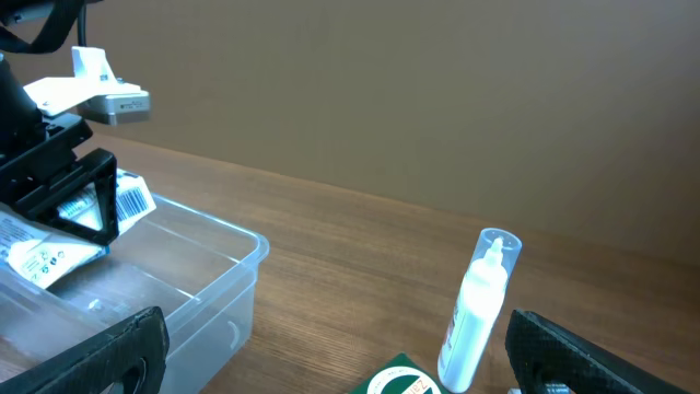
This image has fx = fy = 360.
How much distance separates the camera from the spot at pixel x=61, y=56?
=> Along the camera's viewing axis, the spot at pixel x=61, y=56 is 69.6 cm out.
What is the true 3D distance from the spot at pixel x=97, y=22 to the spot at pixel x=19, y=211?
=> The distance of the spot at pixel x=97, y=22 from the spot at pixel x=19, y=211 is about 60.7 cm.
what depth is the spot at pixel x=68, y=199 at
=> The spot at pixel x=68, y=199 lies at roughly 24.6 cm from the camera.
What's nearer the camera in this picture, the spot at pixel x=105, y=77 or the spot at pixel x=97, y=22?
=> Weighing the spot at pixel x=105, y=77 against the spot at pixel x=97, y=22 for camera distance, the nearer is the spot at pixel x=105, y=77.
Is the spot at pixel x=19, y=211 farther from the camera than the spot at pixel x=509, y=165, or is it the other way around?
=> Of the spot at pixel x=19, y=211 and the spot at pixel x=509, y=165, the one farther from the camera is the spot at pixel x=509, y=165.
